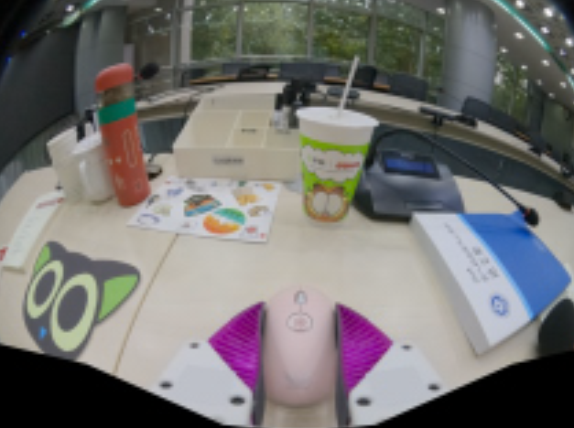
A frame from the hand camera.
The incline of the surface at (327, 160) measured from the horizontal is 88°.
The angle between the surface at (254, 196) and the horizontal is 0°.
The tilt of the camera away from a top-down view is 54°.
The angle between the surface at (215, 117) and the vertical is 48°.
